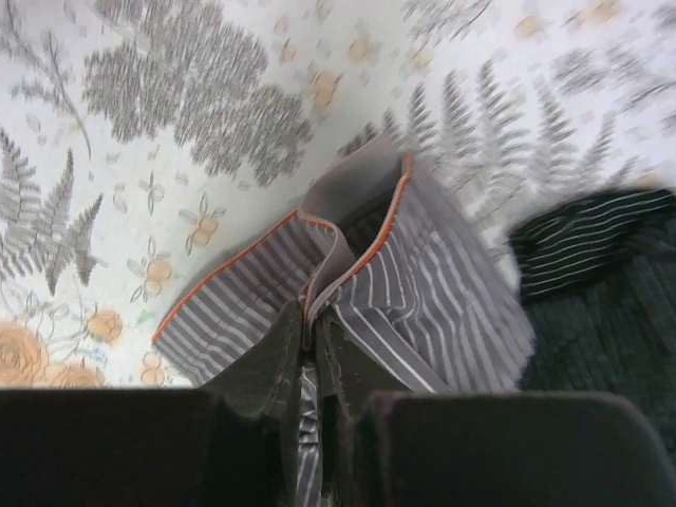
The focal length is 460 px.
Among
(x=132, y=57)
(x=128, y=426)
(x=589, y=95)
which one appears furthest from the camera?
(x=589, y=95)

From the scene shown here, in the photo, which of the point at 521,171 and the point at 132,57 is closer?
the point at 132,57

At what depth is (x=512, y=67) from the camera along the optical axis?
0.246 meters

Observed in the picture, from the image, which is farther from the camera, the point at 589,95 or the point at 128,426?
the point at 589,95

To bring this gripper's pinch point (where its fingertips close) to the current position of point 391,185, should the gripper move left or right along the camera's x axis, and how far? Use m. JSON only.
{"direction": "right", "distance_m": 0.037}

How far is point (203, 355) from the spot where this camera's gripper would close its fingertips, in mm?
100

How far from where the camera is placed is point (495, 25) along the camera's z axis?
242 millimetres

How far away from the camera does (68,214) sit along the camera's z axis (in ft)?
0.775

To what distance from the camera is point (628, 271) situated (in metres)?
0.240

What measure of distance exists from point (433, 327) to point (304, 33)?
0.163 m

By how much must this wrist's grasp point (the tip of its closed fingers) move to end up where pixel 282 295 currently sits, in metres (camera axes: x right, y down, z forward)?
(-0.018, 0.002, 0.078)

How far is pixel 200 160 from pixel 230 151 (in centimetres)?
1.7

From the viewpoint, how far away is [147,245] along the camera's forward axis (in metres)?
0.242

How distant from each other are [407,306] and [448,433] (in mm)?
185

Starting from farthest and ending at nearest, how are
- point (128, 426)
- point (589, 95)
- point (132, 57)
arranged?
1. point (589, 95)
2. point (132, 57)
3. point (128, 426)

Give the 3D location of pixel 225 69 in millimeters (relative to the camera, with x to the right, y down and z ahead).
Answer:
(-58, -95, 234)

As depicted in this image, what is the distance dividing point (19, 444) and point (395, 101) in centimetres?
23.8

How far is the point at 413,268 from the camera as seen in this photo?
0.741 ft

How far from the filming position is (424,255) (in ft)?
0.758

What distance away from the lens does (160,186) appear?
0.238 m

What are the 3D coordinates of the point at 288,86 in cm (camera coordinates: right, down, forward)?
(-2.6, -8.7, 23.8)

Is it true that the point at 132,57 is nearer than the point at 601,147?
Yes

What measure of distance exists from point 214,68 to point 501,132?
0.506ft

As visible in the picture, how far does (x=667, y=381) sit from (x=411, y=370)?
0.464 ft

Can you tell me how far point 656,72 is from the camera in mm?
252

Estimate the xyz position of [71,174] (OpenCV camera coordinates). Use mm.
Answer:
(-141, -42, 234)

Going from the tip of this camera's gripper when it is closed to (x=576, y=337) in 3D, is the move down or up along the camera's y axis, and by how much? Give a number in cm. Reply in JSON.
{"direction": "down", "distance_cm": 2.5}
